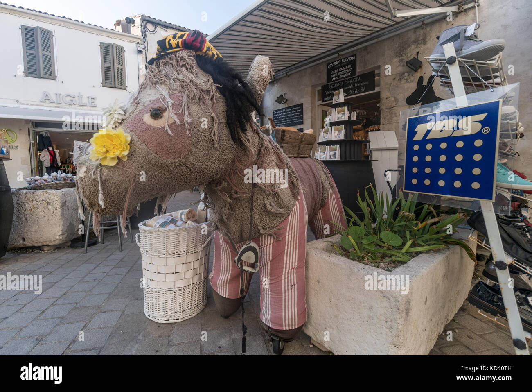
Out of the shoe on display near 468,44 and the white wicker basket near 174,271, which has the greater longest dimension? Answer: The white wicker basket is the larger one.
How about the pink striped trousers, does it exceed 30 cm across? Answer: yes
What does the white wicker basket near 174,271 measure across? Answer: About 41 cm.
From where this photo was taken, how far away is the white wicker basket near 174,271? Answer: It's 178 cm away.
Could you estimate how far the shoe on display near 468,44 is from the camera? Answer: Maybe 128 cm.
